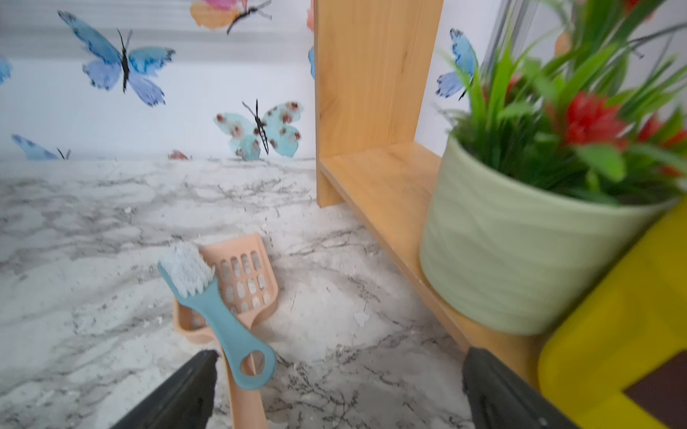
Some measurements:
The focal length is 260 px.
est. distance the teal brush @ (x=218, y=310) to the peach scoop @ (x=242, y=285) (inches)	2
the green plant pot @ (x=526, y=250) distance from the point at (x=336, y=200) (inches)	11
more remote of the green plant pot @ (x=526, y=250) and the peach scoop @ (x=242, y=285)	peach scoop
camera range to the teal brush @ (x=218, y=310) (inches)	8
